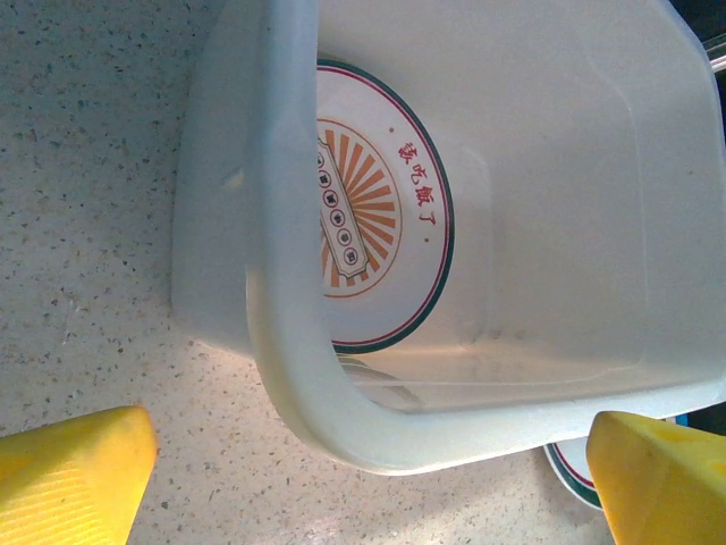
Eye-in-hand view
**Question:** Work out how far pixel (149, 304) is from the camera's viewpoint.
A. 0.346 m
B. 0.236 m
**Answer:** B. 0.236 m

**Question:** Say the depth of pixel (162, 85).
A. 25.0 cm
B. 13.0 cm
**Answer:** A. 25.0 cm

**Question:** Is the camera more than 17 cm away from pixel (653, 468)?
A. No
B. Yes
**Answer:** A. No

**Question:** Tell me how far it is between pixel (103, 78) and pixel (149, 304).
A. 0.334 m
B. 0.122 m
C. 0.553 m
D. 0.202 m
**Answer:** B. 0.122 m

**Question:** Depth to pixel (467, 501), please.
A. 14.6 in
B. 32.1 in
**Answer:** A. 14.6 in

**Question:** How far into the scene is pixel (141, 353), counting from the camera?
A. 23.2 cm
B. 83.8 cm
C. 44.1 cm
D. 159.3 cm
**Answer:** A. 23.2 cm

